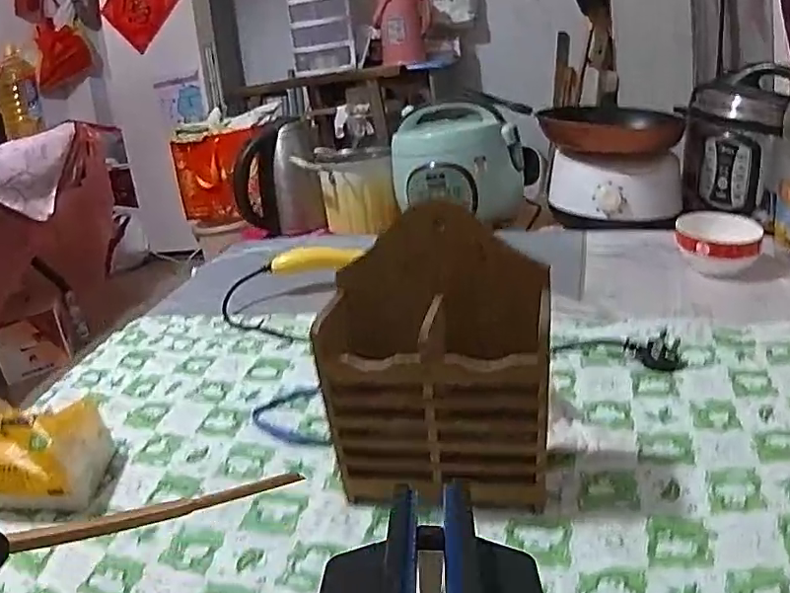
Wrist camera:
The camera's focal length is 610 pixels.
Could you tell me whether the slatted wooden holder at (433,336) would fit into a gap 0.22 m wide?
Yes.

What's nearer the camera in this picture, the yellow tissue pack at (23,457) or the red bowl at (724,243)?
The yellow tissue pack.

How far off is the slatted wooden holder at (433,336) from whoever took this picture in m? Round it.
0.36 m.

